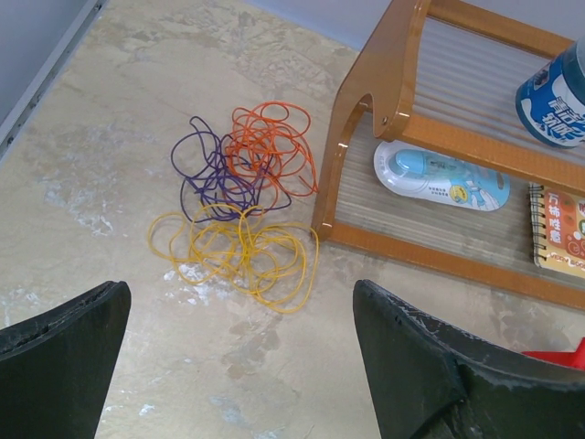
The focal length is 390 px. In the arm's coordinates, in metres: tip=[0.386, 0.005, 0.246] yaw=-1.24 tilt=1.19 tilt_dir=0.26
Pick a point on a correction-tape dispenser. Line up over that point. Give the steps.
Correction-tape dispenser: at (441, 178)
Spot straight below the gripper: (205, 336)
Offset right in the picture ≈ 0.247 m
Offset up in the picture ≈ 0.169 m
Picture right, in the arm's axes = (cos(yaw), sin(yaw)) = (cos(-1.24), sin(-1.24)) = (0.325, -0.946)
Picture up, in the arm's axes = (-sin(yaw), cos(yaw)) = (0.946, 0.325)
Move = offset right * picture right + offset up * picture up = 0.247 * (0.325, -0.946) + 0.169 * (0.946, 0.325) = (0.240, -0.179) m
Goal = tip + move = (0.386, 0.005) + (0.240, -0.179) = (0.626, -0.174) m
Length of the move = sqrt(0.240^2 + (-0.179)^2) = 0.299 m
Already lined up (within 0.02 m)? 0.299 >= 0.02, so no
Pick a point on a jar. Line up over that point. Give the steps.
Jar: at (584, 87)
Spot straight below the gripper: (205, 336)
Offset right in the picture ≈ 0.228 m
Offset up in the picture ≈ 0.146 m
Picture right, in the arm's axes = (cos(yaw), sin(yaw)) = (cos(-1.24), sin(-1.24)) = (0.325, -0.946)
Picture up, in the arm's axes = (-sin(yaw), cos(yaw)) = (0.946, 0.325)
Move = offset right * picture right + offset up * picture up = 0.228 * (0.325, -0.946) + 0.146 * (0.946, 0.325) = (0.212, -0.168) m
Goal = tip + move = (0.386, 0.005) + (0.212, -0.168) = (0.598, -0.163) m
Length of the move = sqrt(0.212^2 + (-0.168)^2) = 0.270 m
Already lined up (within 0.02 m)? 0.270 >= 0.02, so no
